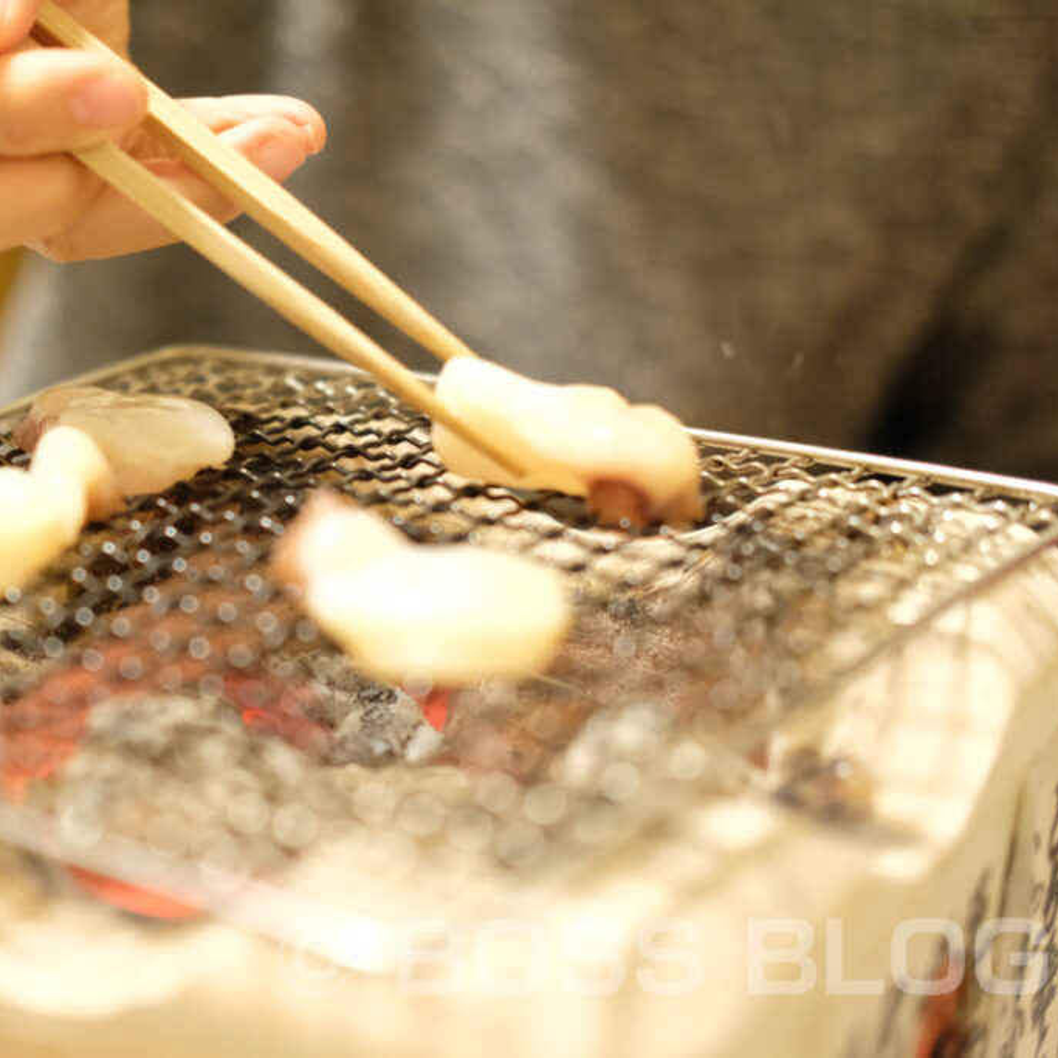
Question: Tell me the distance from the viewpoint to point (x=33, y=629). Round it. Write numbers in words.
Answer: Thirty-four centimetres.

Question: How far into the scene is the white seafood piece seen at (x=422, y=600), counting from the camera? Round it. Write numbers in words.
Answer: Thirty-one centimetres.

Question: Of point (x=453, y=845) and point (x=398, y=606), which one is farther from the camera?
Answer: Point (x=398, y=606).

